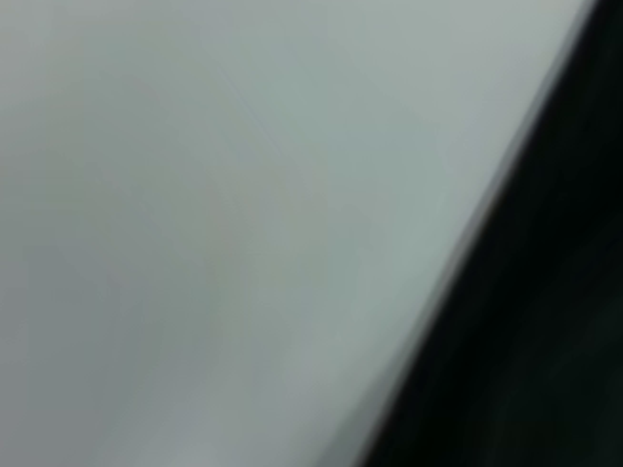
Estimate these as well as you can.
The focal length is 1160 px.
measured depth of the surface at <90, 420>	14.0 cm
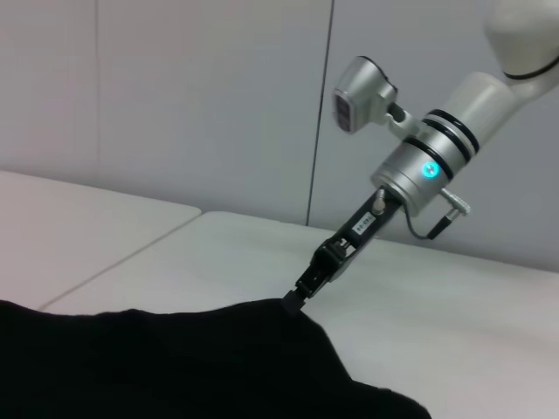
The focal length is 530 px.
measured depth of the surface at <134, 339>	45.8 cm
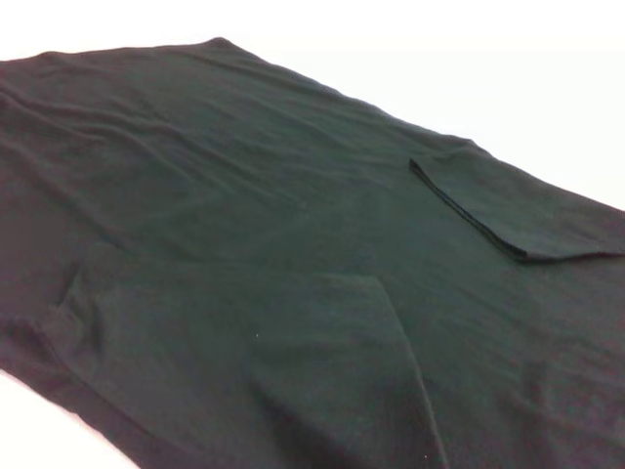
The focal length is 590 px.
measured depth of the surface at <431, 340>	33.3 cm
